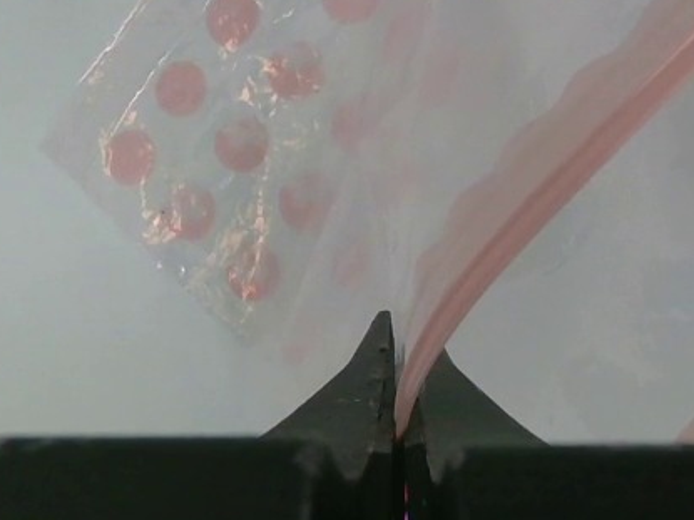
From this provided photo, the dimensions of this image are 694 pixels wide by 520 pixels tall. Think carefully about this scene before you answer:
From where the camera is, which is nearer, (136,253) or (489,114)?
(489,114)

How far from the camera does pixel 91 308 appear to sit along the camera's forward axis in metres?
0.31

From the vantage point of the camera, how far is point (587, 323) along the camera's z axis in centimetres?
24.8

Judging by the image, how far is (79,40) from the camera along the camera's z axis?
12.44 inches

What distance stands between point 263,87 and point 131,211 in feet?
0.27

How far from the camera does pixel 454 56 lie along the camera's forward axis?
263 mm

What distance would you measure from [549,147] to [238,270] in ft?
0.45

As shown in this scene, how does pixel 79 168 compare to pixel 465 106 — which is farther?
pixel 79 168

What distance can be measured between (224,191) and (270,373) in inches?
3.09

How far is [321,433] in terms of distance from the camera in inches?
3.35

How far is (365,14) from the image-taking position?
272 mm

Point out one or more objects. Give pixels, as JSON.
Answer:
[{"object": "clear zip-top bag", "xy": [629, 203]}]

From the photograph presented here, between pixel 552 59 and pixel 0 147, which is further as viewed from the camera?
pixel 0 147

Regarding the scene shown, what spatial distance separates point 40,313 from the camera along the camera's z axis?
32.1 centimetres

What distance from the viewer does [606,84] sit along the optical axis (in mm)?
249

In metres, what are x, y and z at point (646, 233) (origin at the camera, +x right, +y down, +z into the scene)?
(0.113, -0.011, 0.246)

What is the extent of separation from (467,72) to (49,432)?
0.24m

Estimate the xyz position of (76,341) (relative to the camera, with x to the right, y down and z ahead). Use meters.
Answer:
(-0.121, 0.036, 0.314)
